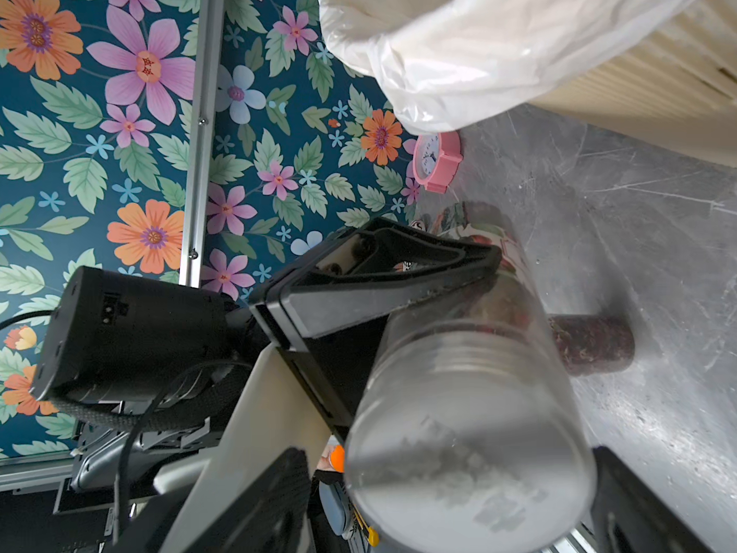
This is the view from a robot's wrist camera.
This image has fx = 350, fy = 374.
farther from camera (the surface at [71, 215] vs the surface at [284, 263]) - the surface at [284, 263]
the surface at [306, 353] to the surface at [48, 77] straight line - 64 centimetres
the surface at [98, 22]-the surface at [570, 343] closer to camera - the surface at [570, 343]
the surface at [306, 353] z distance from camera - 16 centimetres
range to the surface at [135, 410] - 20 centimetres
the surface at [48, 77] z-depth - 57 centimetres
